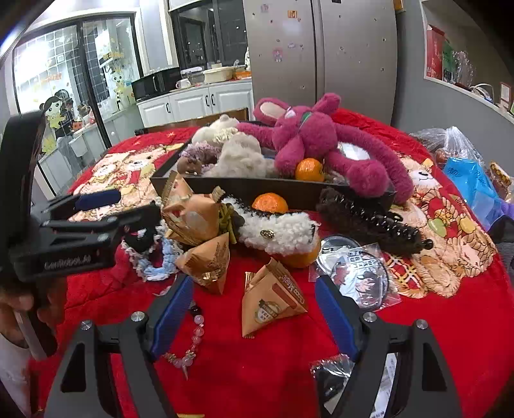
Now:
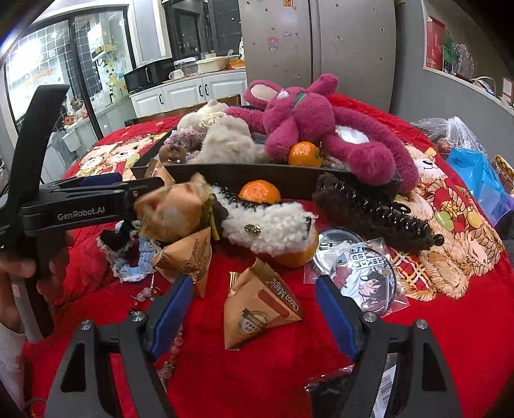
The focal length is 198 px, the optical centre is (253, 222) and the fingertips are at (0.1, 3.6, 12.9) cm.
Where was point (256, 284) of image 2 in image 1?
[271, 279]
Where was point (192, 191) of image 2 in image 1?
[211, 201]
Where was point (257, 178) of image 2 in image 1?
[267, 191]
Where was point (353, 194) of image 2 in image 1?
[351, 205]
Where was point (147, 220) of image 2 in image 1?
[172, 225]
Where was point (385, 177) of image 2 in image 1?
[378, 191]
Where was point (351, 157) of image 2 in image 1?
[350, 173]
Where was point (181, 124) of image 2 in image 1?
[195, 138]
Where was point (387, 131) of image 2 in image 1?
[384, 147]
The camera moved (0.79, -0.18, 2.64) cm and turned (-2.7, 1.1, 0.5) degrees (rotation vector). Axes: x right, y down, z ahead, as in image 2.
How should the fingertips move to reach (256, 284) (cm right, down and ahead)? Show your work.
Match in image 1: (271, 279)
Lens distortion: small
With the camera's turn undone = (271, 279) rotated by (2.7, -1.1, -0.5) degrees = (267, 269)
Parallax in y = 269 - 284 = -15 px
Pixels from centre = 269 - 222 = 47 px
Depth = (focal length * move down - pixels from centre * move ahead) / parallax = (198 * (-0.18) - 47 * 2.64) / (-15) = (-35.64 - 124.08) / (-15) = -159.72 / (-15) = 10.6 cm
Right of the camera ≈ 0.2 cm
Down from the camera ≈ 3.5 cm
From the fingertips = (right, down, depth) - fingertips = (0.2, 3.5, 10.6) - (0.1, 3.6, 12.9) = (0.1, -0.1, -2.3) cm
Would the fingertips close on that exact spot? yes
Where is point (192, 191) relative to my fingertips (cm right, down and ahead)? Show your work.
Match in image 1: (211, 201)
Lens distortion: too large to triangulate
Estimated depth ≈ 13.0 cm
Right of the camera ≈ -4.2 cm
Down from the camera ≈ -2.1 cm
From the fingertips = (right, down, depth) - fingertips = (-4.2, -2.1, 13.0) - (0.1, 3.6, 12.9) = (-4.3, -5.7, 0.1) cm
Would the fingertips close on that exact spot? no
